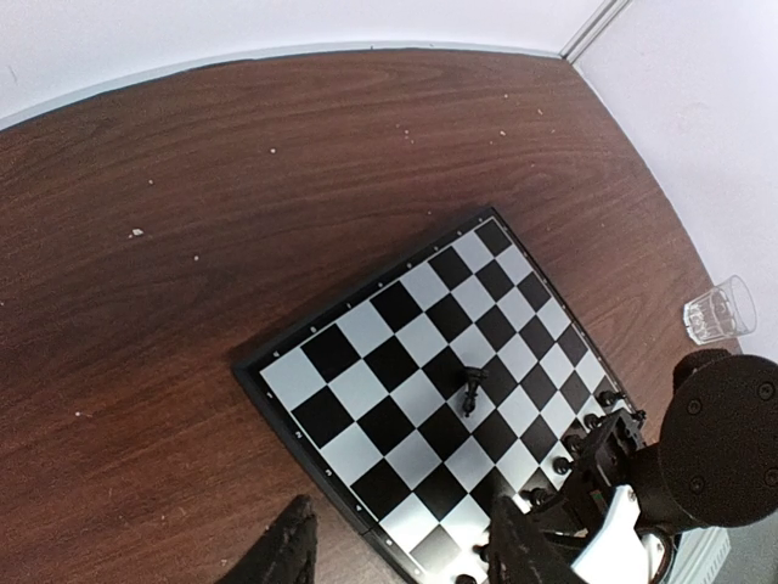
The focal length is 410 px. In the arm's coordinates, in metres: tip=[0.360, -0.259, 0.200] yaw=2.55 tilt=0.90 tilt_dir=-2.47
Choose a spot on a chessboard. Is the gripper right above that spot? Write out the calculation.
Chessboard: at (360, 388)
Spot straight below the gripper: (305, 487)
Offset right in the picture ~ 0.032 m
Offset up in the picture ~ 0.071 m
Picture right, in the arm's axes = (cos(yaw), sin(yaw)) = (cos(2.55), sin(2.55)) = (-0.830, 0.558)
Picture up, in the arm's axes = (-sin(yaw), cos(yaw)) = (-0.558, -0.830)
Move = offset right * picture right + offset up * picture up = 0.032 * (-0.830, 0.558) + 0.071 * (-0.558, -0.830) = (-0.066, -0.041) m
Goal = tip + move = (0.360, -0.259) + (-0.066, -0.041) = (0.294, -0.300) m
Length of the move = sqrt((-0.066)**2 + (-0.041)**2) = 0.078 m
Lined up (within 0.02 m)? 0.078 >= 0.02, so no
